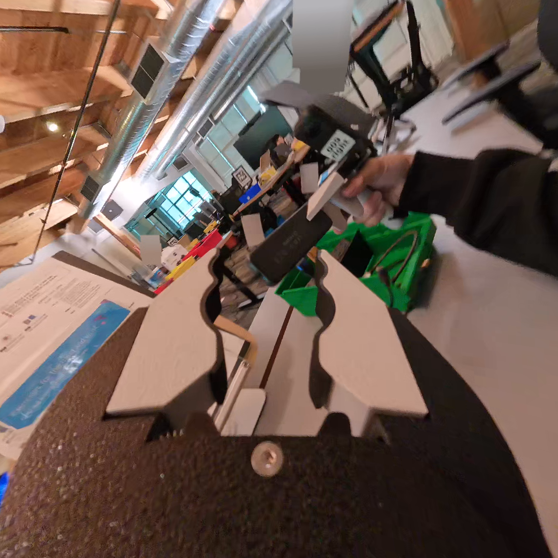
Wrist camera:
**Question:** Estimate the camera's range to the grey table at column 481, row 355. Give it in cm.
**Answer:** 33.3 centimetres

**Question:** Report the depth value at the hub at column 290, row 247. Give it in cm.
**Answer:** 26.8 centimetres

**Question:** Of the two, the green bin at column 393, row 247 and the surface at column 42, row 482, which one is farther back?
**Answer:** the green bin at column 393, row 247

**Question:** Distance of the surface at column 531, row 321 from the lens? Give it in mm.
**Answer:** 325 millimetres

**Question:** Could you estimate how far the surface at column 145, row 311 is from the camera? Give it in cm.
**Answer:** 8.9 centimetres

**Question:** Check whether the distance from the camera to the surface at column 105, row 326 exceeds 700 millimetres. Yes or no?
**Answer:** no

